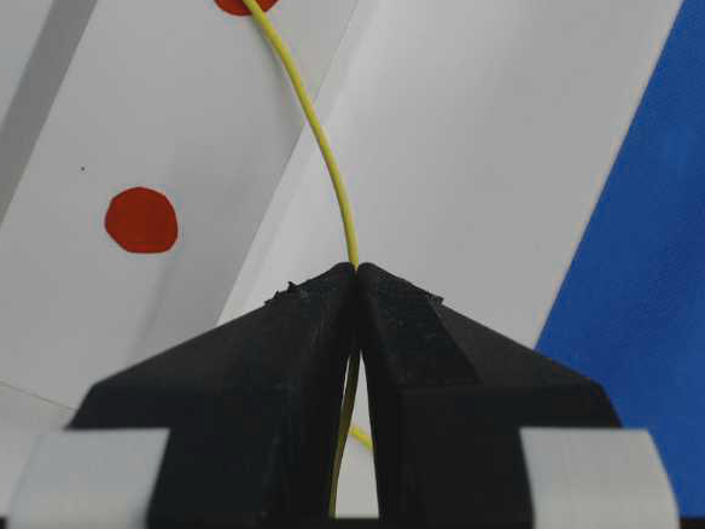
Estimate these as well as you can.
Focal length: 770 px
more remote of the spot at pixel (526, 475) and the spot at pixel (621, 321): the spot at pixel (621, 321)
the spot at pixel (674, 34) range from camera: 23 centimetres
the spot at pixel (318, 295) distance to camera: 13 centimetres
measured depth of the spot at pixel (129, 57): 17 centimetres
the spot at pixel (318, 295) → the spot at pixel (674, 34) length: 16 centimetres
